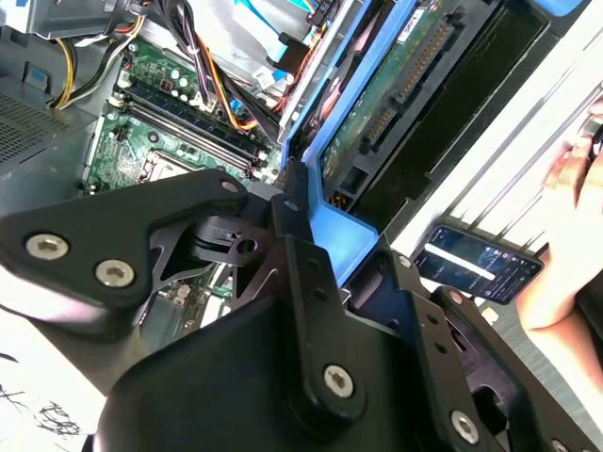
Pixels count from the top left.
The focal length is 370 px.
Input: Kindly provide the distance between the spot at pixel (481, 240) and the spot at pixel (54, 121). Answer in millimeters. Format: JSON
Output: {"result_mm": 471}
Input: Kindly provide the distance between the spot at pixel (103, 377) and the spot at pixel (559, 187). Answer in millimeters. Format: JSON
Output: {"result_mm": 458}
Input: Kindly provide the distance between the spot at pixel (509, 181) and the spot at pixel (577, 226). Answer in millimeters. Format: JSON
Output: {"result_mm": 83}
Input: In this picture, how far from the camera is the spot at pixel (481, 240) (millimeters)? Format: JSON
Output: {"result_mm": 446}
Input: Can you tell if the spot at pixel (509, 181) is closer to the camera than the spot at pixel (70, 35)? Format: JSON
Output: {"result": false}
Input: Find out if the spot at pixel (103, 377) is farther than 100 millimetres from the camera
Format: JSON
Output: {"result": false}
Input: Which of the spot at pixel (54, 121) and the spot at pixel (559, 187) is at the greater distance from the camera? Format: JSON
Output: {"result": "spot at pixel (559, 187)"}
